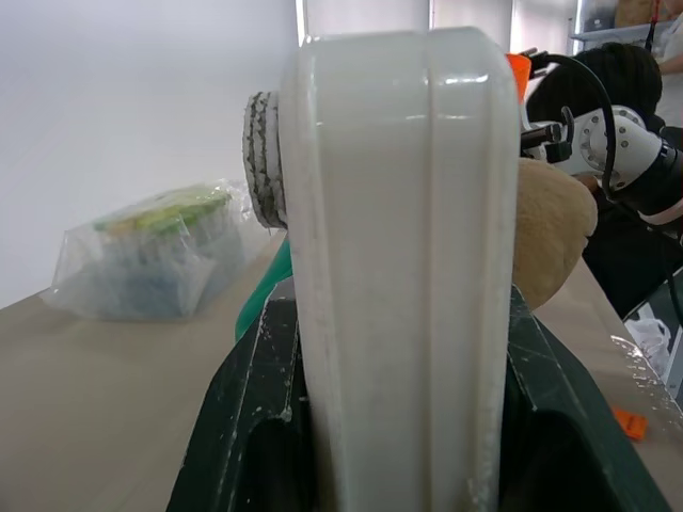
So how far away from us is the box at (x=395, y=268) in this picture? (Unit: cm) Roughly is fine. -> Approximately 6 centimetres.
So how far away from us is the spot at (x=301, y=346) in this picture? (Unit: cm) Roughly is fine. -> Approximately 6 centimetres.
So how far away from us is the spot at (x=404, y=369) in this picture? (Unit: cm) Roughly is fine. -> Approximately 6 centimetres.
So how far away from us is the spot at (x=218, y=264) in this picture? (Unit: cm) Roughly is fine. -> Approximately 57 centimetres.
So how far away from us is the spot at (x=252, y=366) in this picture? (Unit: cm) Roughly is fine. -> Approximately 6 centimetres.
